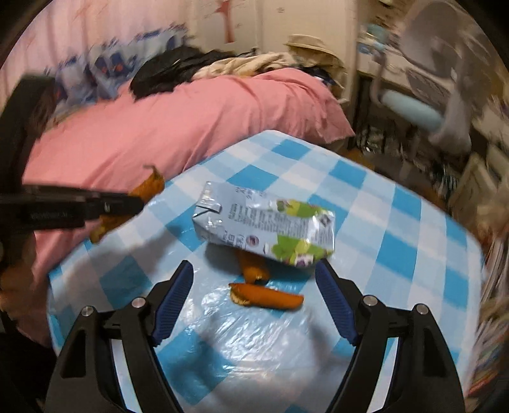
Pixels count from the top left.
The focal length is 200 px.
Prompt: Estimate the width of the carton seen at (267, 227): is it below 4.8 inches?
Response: yep

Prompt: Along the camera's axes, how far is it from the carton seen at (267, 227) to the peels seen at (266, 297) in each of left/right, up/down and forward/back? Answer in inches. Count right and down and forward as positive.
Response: -0.1, 2.3, -0.8

